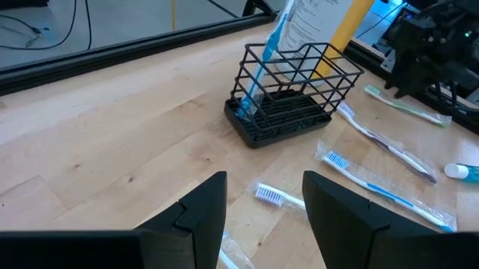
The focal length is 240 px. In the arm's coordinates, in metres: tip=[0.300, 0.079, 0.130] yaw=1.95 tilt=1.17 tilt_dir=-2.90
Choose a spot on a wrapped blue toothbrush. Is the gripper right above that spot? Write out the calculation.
Wrapped blue toothbrush: pixel (269, 48)
Where the gripper would land: below the picture
Gap right in the picture ≈ 0.029 m
Gap up in the picture ≈ 0.204 m
Picture right, in the arm's axes = (cos(yaw), sin(yaw)) = (cos(1.95), sin(1.95)) = (-0.370, 0.929)
Picture up, in the arm's axes = (-sin(yaw), cos(yaw)) = (-0.929, -0.370)
Move = gap right * picture right + gap up * picture up = 0.029 * (-0.370, 0.929) + 0.204 * (-0.929, -0.370) = (-0.200, -0.049) m
Goal = tip + move = (0.300, 0.079) + (-0.200, -0.049) = (0.100, 0.030) m
Length of the move = sqrt((-0.200)^2 + (-0.049)^2) = 0.206 m
Lined up (within 0.02 m)? 0.206 >= 0.02, so no
